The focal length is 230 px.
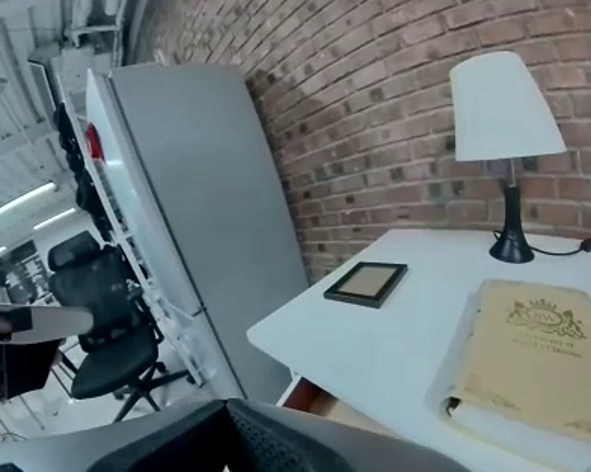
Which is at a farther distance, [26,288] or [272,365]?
[26,288]

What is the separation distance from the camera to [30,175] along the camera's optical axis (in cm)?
223.1

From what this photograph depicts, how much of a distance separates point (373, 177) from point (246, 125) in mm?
482

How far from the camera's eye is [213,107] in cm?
74.4

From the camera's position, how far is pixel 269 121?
3.114 ft

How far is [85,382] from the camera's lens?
2.134ft

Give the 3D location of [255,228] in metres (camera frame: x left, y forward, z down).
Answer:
(0.145, 0.844, -0.030)

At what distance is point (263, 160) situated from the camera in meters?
0.887

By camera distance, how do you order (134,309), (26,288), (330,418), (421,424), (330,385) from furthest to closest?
(26,288) > (134,309) > (330,418) > (330,385) > (421,424)

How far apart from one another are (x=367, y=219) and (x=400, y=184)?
166mm

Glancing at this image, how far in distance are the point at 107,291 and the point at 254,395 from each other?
1.081m

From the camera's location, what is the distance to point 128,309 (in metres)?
1.120

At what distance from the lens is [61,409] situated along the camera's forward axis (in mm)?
864

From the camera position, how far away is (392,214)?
761 millimetres

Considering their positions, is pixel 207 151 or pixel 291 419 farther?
pixel 207 151

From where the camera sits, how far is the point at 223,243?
2.442ft

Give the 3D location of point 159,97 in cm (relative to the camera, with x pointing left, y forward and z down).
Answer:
(39.2, 60.8, -46.3)

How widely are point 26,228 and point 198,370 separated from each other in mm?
4956

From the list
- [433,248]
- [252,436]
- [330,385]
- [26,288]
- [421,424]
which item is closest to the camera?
[252,436]

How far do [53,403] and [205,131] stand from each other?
2.516 meters

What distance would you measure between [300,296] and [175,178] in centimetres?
50.8

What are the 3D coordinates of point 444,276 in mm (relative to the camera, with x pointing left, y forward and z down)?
(-286, 420, 65)

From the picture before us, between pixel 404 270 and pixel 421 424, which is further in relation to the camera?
pixel 404 270
